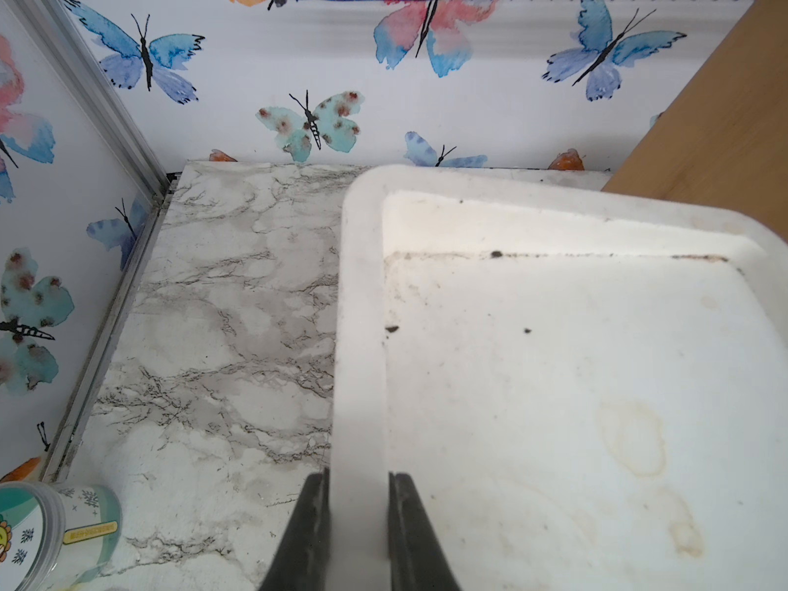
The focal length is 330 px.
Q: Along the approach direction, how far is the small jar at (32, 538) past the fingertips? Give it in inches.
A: 3.0 in in the pointing direction.
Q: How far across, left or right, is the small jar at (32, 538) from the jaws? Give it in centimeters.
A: About 23.1 cm left, I think.
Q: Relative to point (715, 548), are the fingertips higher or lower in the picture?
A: The fingertips are higher in the picture.
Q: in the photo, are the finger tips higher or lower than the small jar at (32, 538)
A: The finger tips are higher in the photo.
